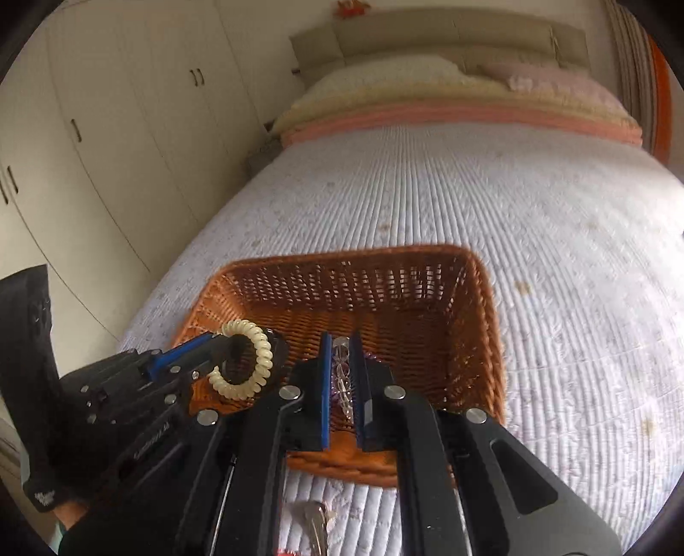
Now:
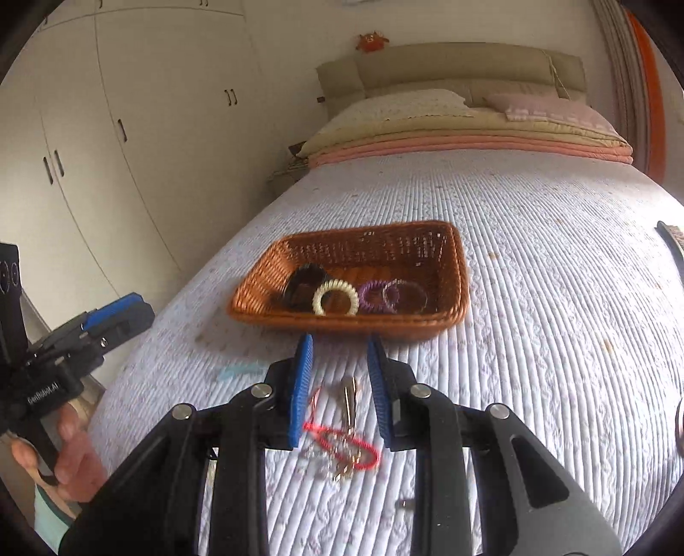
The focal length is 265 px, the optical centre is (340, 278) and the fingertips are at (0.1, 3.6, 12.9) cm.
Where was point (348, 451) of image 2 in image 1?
out of view
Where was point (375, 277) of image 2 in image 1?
[355, 333]
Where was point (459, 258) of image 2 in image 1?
[487, 315]
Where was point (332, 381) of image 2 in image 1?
[295, 499]
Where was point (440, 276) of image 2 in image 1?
[452, 339]
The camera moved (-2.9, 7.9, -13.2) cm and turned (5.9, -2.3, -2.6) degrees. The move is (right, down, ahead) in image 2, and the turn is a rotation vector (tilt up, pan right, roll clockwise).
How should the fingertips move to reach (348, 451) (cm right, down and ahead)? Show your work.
Match in image 1: out of view, so can't triangulate
Depth by eye ≈ 20.1 cm
Right of the camera ≈ 0.7 cm
Down from the camera ≈ 15.6 cm
From the fingertips = (right, down, depth) − fingertips = (0.7, 15.6, 20.1) − (0.1, 3.6, 12.9) = (0.6, 12.0, 7.2) cm
Would the fingertips close on that exact spot? no
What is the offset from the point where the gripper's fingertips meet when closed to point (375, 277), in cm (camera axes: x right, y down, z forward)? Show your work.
Match in image 1: (355, 333)
Lens distortion: small
With the camera's turn undone = (355, 333) rotated by (-5.9, 2.3, 2.6) degrees = (363, 363)
Parallax in y = 363 − 277 = 86 px
Pixels from centre = 363 − 278 = 85 px
Depth = (focal length × move down − pixels from centre × move ahead) / parallax = (265 × 7.9 − 85 × (-13.2)) / 86 = (2093.5 − (-1122)) / 86 = 3215.5 / 86 = 37.4 cm
Right of the camera = (x − centre x) × depth / focal length = (375 − 340) × 37.4 / 265 = 4.9 cm
Down from the camera = (y − centre y) × depth / focal length = (277 − 278) × 37.4 / 265 = -0.1 cm
From the fingertips = (right, down, depth) − fingertips = (4.9, -0.1, 37.4) − (0.1, 3.6, 12.9) = (4.8, -3.7, 24.5) cm
Would the fingertips close on that exact spot? no
